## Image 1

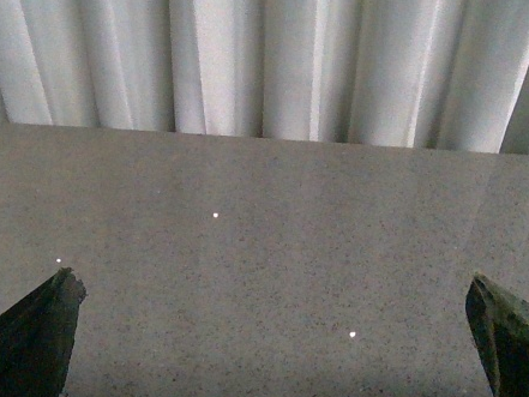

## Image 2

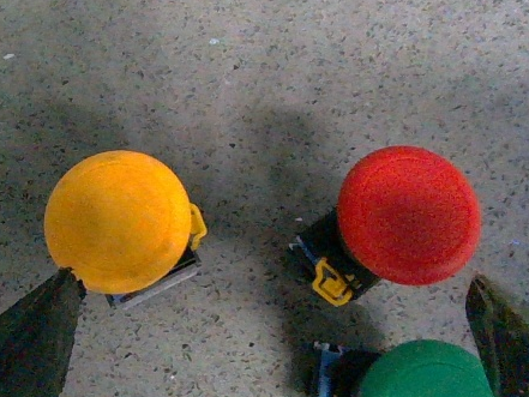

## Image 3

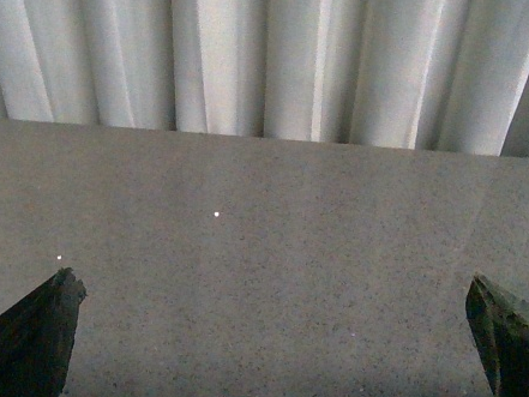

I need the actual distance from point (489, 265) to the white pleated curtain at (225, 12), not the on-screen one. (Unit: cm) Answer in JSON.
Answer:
{"answer_cm": 42.8}
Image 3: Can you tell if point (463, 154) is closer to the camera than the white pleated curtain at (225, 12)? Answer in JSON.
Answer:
{"answer": false}
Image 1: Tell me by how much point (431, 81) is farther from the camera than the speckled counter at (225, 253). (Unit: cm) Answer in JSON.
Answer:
{"answer_cm": 20.2}
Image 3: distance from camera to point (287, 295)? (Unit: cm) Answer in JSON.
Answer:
{"answer_cm": 43.8}
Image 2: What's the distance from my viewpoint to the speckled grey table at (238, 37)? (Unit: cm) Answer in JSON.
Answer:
{"answer_cm": 22.4}
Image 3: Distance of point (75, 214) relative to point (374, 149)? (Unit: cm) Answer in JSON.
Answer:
{"answer_cm": 43.2}
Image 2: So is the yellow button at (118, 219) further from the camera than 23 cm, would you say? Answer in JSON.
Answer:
{"answer": false}
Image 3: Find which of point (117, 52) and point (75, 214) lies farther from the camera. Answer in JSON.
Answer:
{"answer": "point (117, 52)"}
